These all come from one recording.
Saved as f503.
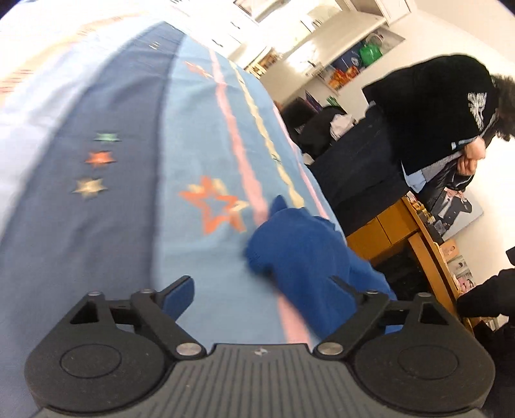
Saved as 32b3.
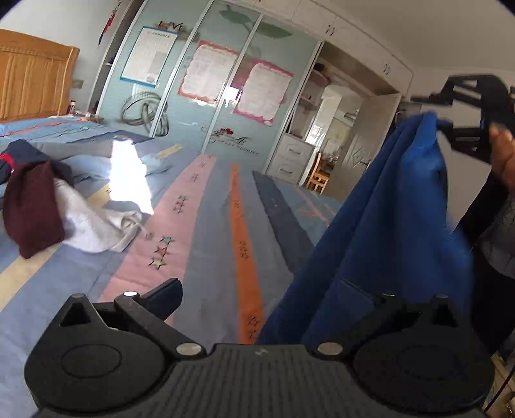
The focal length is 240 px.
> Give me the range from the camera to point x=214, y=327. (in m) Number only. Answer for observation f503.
0.22
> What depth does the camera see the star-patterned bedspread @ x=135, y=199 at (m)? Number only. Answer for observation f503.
0.23
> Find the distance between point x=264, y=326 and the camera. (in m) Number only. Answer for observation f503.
0.27
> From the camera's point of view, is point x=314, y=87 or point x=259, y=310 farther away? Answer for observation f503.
point x=314, y=87
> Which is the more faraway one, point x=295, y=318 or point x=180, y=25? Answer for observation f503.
point x=180, y=25
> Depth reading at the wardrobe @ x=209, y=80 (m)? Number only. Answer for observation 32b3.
2.06
